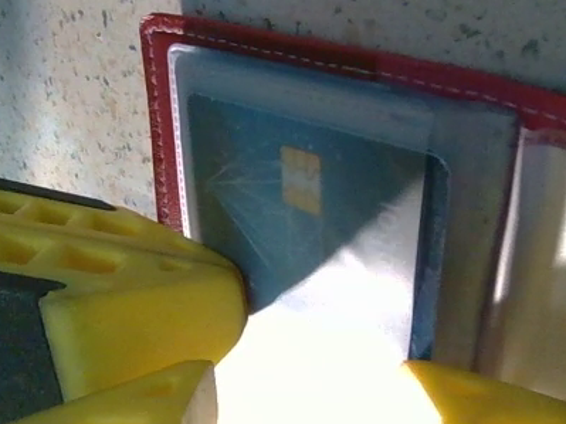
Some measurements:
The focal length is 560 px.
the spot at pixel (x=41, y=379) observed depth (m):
0.086
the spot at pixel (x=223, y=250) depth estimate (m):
0.117
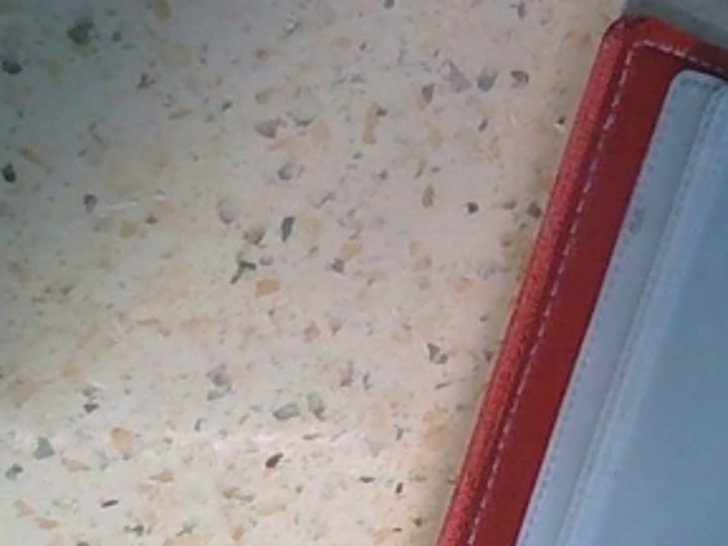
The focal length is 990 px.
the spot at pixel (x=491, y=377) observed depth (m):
0.136
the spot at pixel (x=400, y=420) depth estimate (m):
0.138
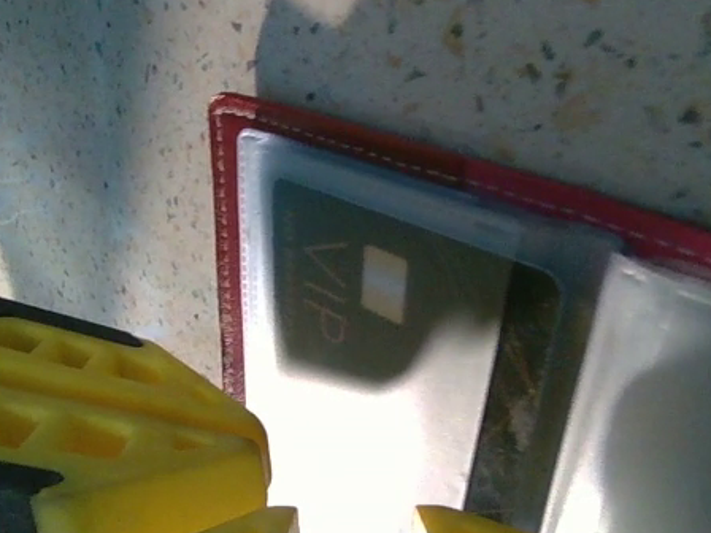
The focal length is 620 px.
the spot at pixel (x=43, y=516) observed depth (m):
0.076
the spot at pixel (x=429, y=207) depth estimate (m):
0.087
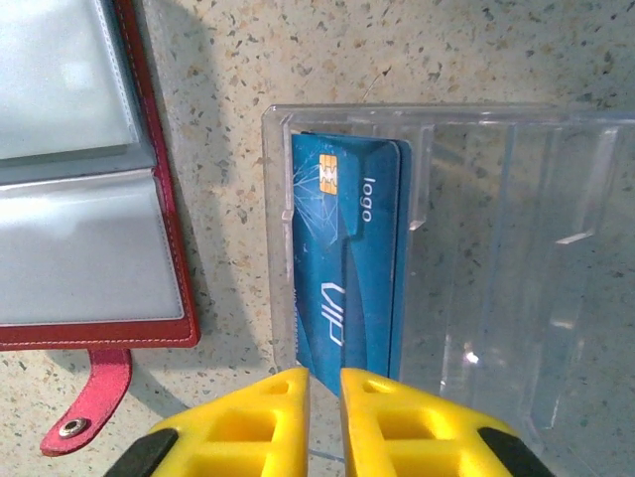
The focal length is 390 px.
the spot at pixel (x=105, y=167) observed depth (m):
0.142
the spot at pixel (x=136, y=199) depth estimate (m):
0.146
